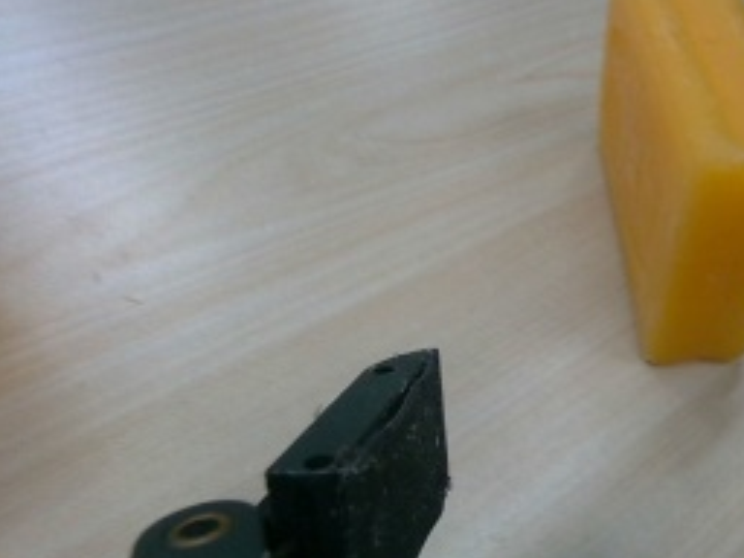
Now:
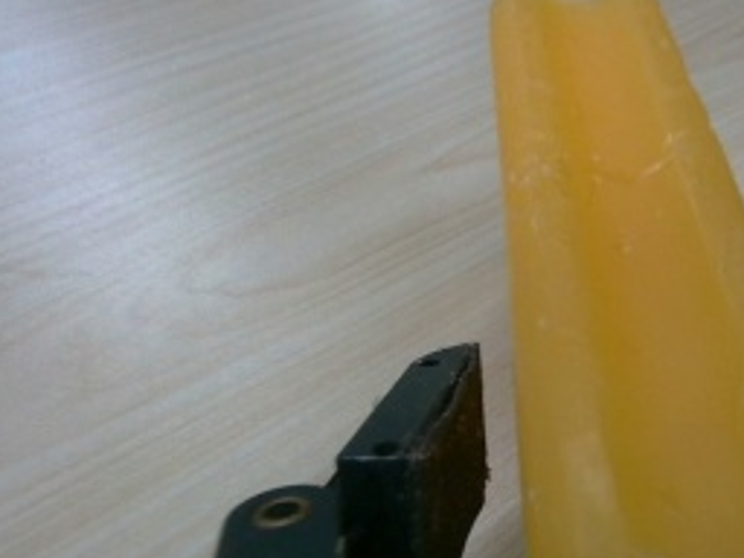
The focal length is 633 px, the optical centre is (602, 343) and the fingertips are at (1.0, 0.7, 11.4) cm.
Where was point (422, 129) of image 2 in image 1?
[516, 53]
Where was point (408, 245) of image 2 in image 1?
[512, 126]
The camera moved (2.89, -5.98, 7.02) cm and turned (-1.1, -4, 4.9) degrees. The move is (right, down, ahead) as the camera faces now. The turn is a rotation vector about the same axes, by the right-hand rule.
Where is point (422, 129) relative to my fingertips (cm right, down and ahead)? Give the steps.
In image 1: (516, 53)
Lens distortion: small
Without the rotation = (516, 53) rotated by (1.1, 4, -4.9) degrees = (535, 47)
Parallax in x = 535 - 422 = 113 px
Pixels from centre = 535 - 602 = -67 px
Depth = (focal length * move right - pixels from centre * move ahead) / parallax = (633 * 2.89 - (-67) * 7.02) / 113 = (1829.37 - (-470.34)) / 113 = 2299.71 / 113 = 20.4 cm
Right of the camera = (x - centre x) * depth / focal length = (422 - 602) * 20.4 / 633 = -5.8 cm
Down from the camera = (y - centre y) * depth / focal length = (129 - 343) * 20.4 / 633 = -6.9 cm
From the fingertips = (right, down, depth) - fingertips = (-5.8, -6.9, 20.4) - (1.0, 0.7, 11.4) = (-6.8, -7.6, 9.0) cm
Between the fingers? no
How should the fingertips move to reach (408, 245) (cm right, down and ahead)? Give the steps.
In image 1: (512, 126)
Lens distortion: small
Without the rotation = (512, 126) rotated by (1.1, 4, -4.9) degrees = (538, 121)
Parallax in x = 538 - 408 = 130 px
Pixels from centre = 538 - 602 = -64 px
Depth = (focal length * move right - pixels from centre * move ahead) / parallax = (633 * 2.89 - (-64) * 7.02) / 130 = (1829.37 - (-449.28)) / 130 = 2278.65 / 130 = 17.5 cm
Right of the camera = (x - centre x) * depth / focal length = (408 - 602) * 17.5 / 633 = -5.4 cm
Down from the camera = (y - centre y) * depth / focal length = (245 - 343) * 17.5 / 633 = -2.7 cm
From the fingertips = (right, down, depth) - fingertips = (-5.4, -2.7, 17.5) - (1.0, 0.7, 11.4) = (-6.4, -3.4, 6.1) cm
Between the fingers? no
